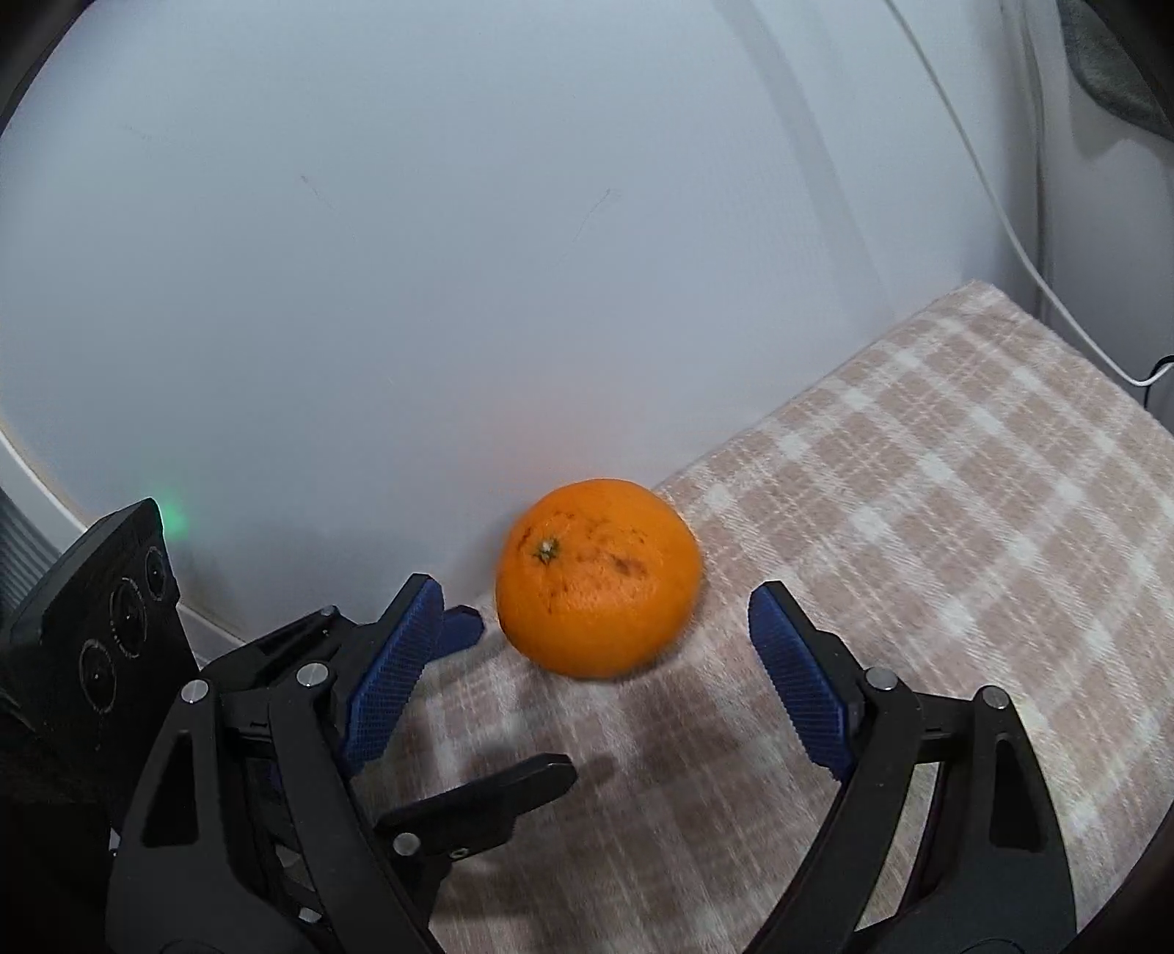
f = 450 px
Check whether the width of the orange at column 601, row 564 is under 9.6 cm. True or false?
True
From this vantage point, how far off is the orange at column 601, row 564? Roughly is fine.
In this image, the depth of the orange at column 601, row 564 is roughly 13 cm.
